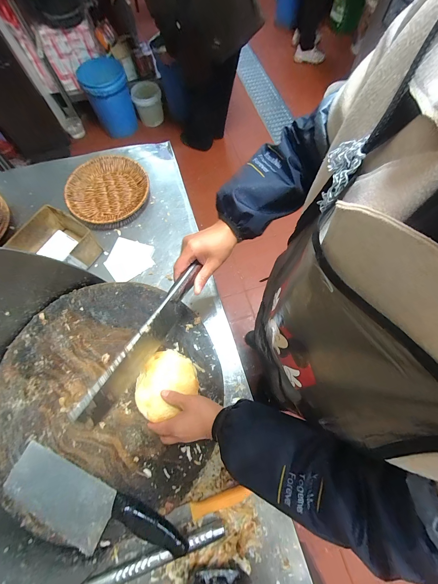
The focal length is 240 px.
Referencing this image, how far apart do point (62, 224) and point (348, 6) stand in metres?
2.641

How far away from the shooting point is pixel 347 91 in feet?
0.858

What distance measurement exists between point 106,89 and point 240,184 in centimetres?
189.0

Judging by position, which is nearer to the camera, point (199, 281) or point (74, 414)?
point (74, 414)

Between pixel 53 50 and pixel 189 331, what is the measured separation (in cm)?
224.6

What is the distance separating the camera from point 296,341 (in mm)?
295

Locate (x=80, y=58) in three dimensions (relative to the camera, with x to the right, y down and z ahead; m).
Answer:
(-0.943, -1.593, 1.640)

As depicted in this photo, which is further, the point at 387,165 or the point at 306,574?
the point at 306,574

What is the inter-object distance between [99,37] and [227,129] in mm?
1099

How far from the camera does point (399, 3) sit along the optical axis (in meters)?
1.290

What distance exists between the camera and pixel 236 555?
0.410 meters

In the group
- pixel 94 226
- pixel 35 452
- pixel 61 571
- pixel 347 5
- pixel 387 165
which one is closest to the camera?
pixel 387 165

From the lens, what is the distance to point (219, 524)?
42.3 centimetres

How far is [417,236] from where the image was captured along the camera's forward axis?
0.474 ft

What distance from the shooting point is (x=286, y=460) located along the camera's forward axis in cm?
26.8

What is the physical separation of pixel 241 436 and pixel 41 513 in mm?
364

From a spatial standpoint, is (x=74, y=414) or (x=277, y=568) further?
(x=277, y=568)

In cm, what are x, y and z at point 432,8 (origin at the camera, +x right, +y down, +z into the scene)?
(13.9, -18.5, 15.7)

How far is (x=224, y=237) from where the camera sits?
363mm

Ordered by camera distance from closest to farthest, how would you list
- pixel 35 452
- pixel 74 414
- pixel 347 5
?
pixel 74 414, pixel 35 452, pixel 347 5

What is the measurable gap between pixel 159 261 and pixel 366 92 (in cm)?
49.9

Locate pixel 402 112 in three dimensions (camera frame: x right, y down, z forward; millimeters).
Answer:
(139, -136, 182)

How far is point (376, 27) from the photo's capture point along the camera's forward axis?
4.348 ft
